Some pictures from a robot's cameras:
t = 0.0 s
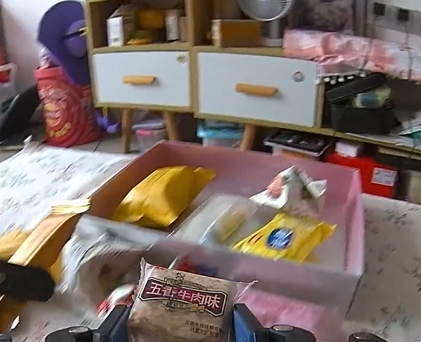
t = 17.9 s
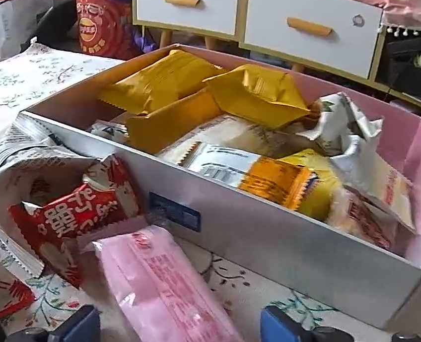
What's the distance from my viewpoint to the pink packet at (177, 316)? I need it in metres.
About 0.117 m.
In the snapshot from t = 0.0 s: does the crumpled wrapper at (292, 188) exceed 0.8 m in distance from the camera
No.
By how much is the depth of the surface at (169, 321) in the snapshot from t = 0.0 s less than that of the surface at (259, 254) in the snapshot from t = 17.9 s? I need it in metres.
0.056 m.
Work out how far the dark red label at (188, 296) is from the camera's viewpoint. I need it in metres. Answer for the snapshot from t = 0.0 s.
About 0.125 m.
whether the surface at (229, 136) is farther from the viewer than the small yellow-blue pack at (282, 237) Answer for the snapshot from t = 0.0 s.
Yes.
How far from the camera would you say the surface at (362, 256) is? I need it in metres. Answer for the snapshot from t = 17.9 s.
About 0.146 m.
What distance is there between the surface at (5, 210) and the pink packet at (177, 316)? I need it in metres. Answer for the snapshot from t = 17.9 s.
About 0.109 m.
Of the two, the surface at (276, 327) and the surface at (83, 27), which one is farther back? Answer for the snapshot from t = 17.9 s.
The surface at (83, 27).
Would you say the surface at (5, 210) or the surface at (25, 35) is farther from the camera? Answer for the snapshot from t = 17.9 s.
The surface at (25, 35).
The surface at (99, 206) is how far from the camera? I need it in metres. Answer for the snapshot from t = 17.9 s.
About 0.175 m.
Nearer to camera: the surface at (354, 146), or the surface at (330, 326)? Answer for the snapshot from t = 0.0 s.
The surface at (330, 326).
